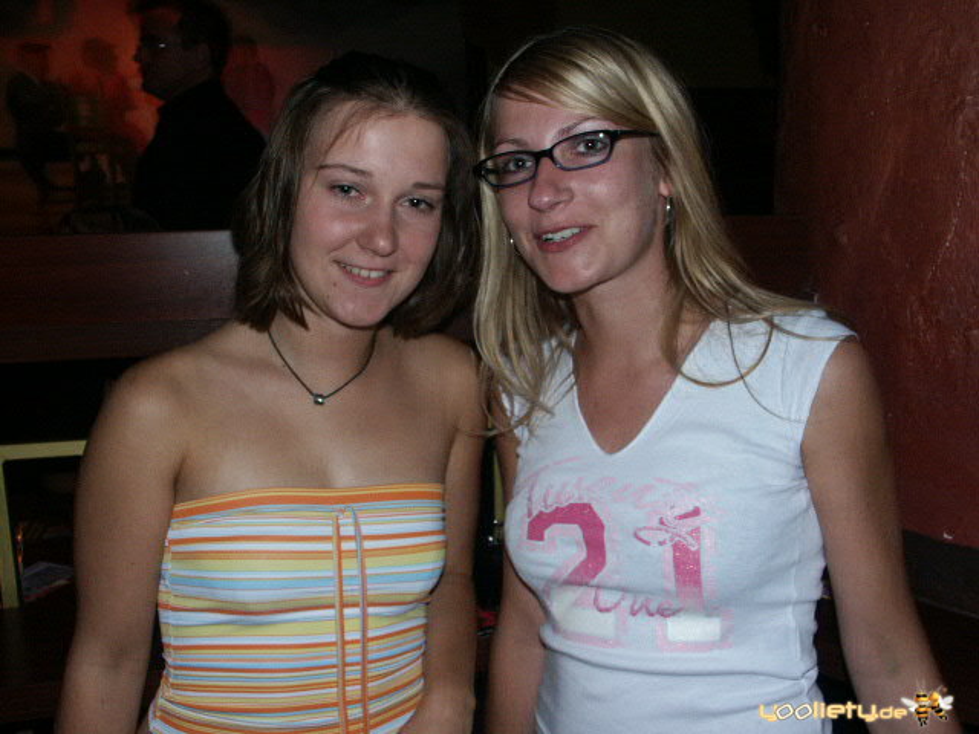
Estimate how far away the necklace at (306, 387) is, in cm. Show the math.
Opposite edges: (267, 336), (377, 336)
Physical size ~ 10.2 cm
Size in the image = 377 - 267 = 110 px
Focal length ~ 960 px
Depth = focal length * physical size / size in the image = 960 * 10.2 / 110 = 89.0 cm
